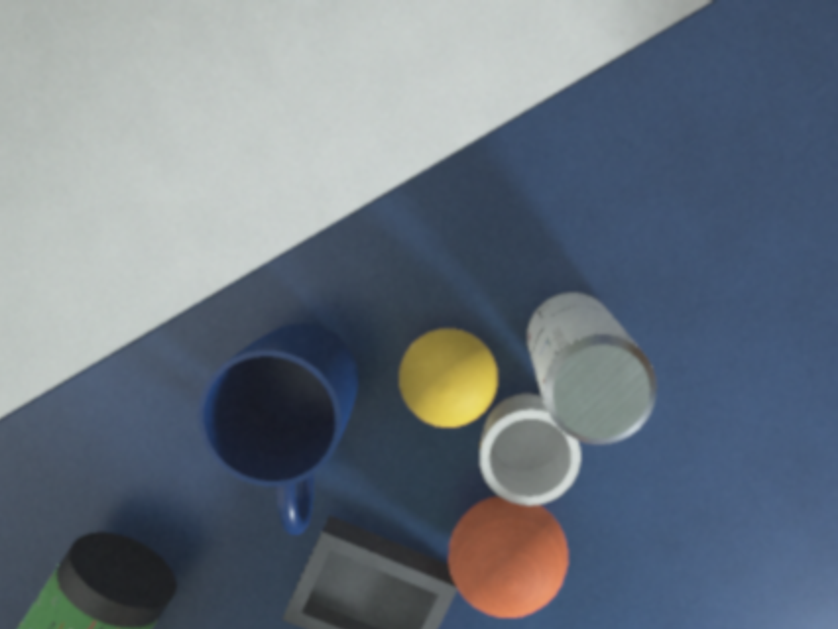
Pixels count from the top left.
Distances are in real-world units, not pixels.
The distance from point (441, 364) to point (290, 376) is 10.8 centimeters.
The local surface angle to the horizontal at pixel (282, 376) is 0 deg.
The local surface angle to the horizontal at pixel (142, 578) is 90 deg.
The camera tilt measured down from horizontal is 79 deg.
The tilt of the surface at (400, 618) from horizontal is 0 deg.
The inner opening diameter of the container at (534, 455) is 4.8 centimeters.
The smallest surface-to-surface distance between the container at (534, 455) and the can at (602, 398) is 1.4 centimeters.
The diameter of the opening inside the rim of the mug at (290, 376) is 6.7 centimeters.
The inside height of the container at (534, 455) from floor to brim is 3.9 centimeters.
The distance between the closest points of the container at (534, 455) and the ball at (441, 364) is 0.8 centimeters.
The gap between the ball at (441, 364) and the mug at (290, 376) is 2.6 centimeters.
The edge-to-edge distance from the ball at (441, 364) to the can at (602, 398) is 2.2 centimeters.
